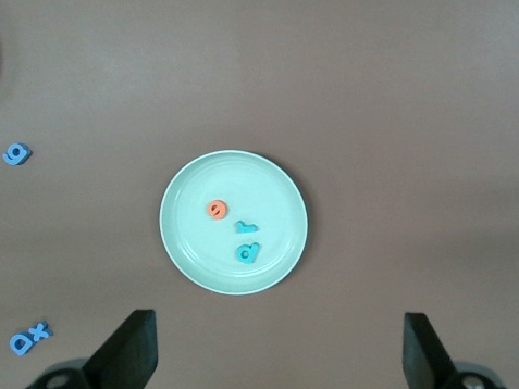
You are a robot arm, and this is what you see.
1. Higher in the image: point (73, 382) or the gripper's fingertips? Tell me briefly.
In the image, the gripper's fingertips appear higher than point (73, 382).
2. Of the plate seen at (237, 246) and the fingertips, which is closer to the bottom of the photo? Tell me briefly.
The fingertips are nearer the bottom of the photo than the plate seen at (237, 246).
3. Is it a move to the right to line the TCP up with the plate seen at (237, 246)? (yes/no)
no
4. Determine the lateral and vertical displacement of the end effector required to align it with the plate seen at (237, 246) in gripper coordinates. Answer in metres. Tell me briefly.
Shift 0.088m left and 0.096m down.
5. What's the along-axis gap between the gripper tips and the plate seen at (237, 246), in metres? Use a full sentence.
Moving straight along its axis, the tool tip reaches the level of the plate seen at (237, 246) after 0.413m.
